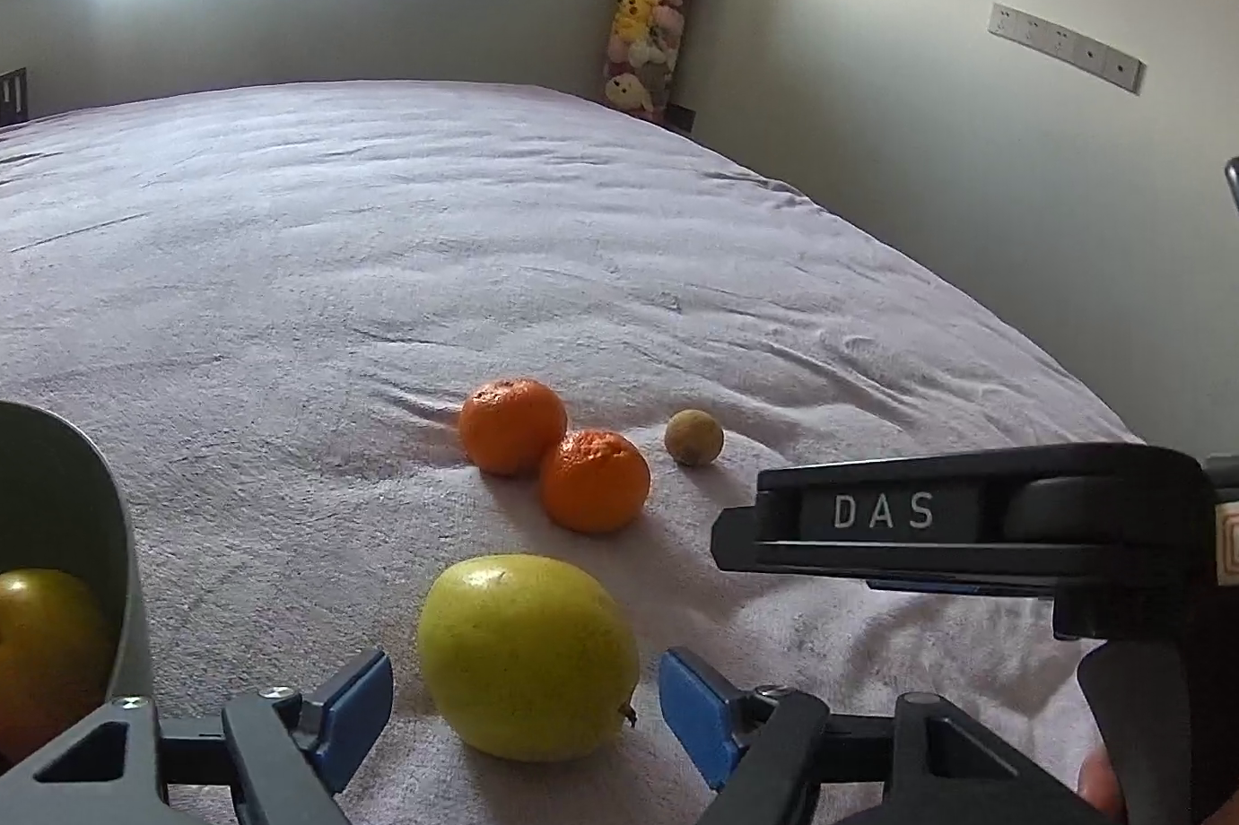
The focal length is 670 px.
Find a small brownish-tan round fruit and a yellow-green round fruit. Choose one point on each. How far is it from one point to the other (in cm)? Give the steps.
Small brownish-tan round fruit: at (693, 436), depth ~ 30.7 cm
Yellow-green round fruit: at (523, 646), depth ~ 18.6 cm
Difference across the image ~ 10.7 cm
Depth difference = 30.7 - 18.6 = 12.1 cm
Total distance = sqrt(difference across the image**2 + depth difference**2) = sqrt(10.7**2 + 12.1**2) = 16.2 cm
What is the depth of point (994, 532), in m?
0.084
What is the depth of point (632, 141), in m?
0.980
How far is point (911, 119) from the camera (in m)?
1.323
